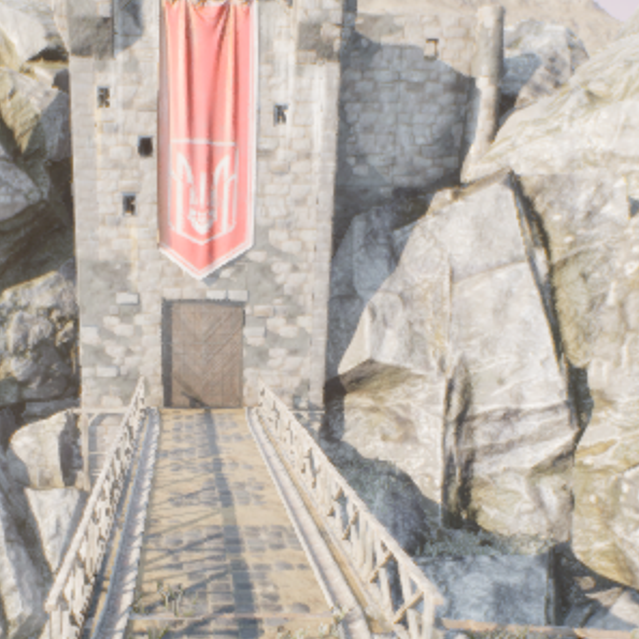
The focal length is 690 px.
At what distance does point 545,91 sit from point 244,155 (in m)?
12.4

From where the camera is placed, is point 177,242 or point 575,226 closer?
point 177,242

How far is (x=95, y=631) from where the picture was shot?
8.21 metres

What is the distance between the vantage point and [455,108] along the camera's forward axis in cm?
2970

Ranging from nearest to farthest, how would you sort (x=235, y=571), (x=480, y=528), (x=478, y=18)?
(x=235, y=571)
(x=480, y=528)
(x=478, y=18)

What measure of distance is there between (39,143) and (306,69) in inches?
386

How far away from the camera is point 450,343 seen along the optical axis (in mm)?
26069

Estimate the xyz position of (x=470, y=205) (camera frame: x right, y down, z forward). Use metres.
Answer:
(5.29, -3.88, 27.78)

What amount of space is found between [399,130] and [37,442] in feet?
60.6

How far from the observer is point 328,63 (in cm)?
2559

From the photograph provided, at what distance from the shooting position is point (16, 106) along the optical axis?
1014 inches

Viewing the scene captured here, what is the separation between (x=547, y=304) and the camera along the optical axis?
84.6 ft

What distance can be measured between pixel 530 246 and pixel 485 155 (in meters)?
4.53

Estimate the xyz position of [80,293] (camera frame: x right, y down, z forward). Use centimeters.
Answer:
(-859, -89, 2428)

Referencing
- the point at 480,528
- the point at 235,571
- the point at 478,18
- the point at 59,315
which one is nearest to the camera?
the point at 235,571

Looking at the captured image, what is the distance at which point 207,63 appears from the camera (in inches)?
969

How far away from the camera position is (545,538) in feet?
73.5

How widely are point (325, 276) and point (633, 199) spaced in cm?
1075

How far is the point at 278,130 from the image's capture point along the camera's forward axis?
83.4ft

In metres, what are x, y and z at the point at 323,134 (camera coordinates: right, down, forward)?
(-0.07, -6.10, 25.68)

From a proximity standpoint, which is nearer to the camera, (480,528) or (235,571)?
(235,571)

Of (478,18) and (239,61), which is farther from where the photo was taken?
(478,18)

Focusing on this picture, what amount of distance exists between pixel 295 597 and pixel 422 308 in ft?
59.5
